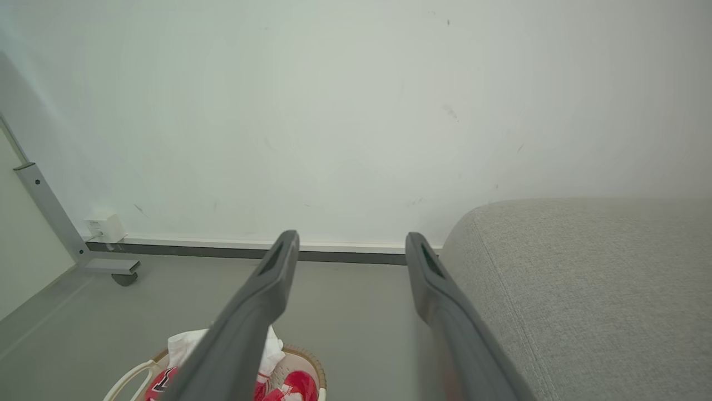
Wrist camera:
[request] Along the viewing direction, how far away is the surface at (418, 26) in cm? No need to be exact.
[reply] approx. 50cm
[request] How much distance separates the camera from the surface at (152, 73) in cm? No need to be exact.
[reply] approx. 61cm
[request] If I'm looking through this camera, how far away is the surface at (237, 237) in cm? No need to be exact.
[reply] approx. 84cm
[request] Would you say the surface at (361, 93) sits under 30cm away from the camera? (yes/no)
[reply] no
